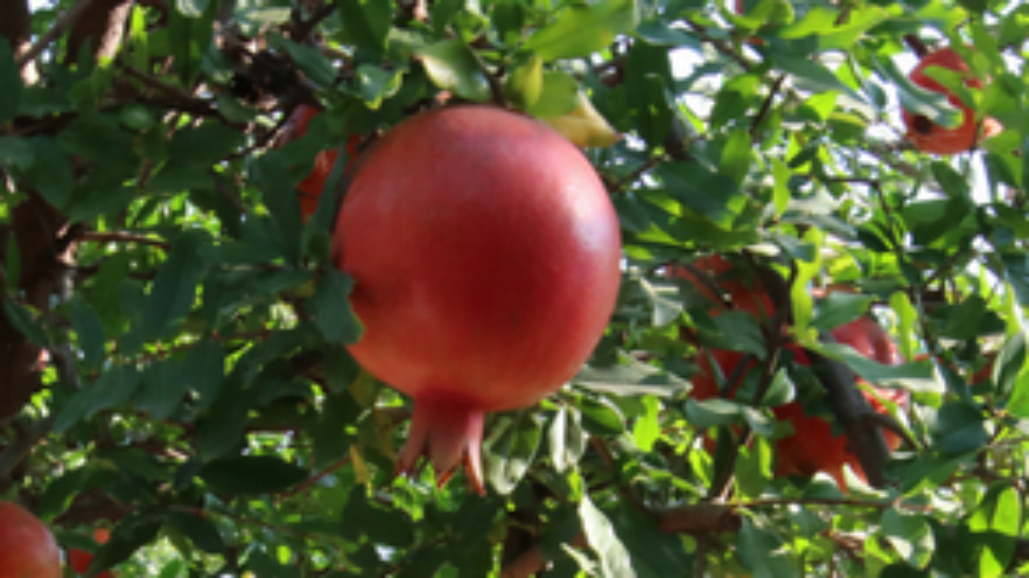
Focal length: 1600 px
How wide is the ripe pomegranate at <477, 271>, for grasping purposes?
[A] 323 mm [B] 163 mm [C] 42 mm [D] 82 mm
D
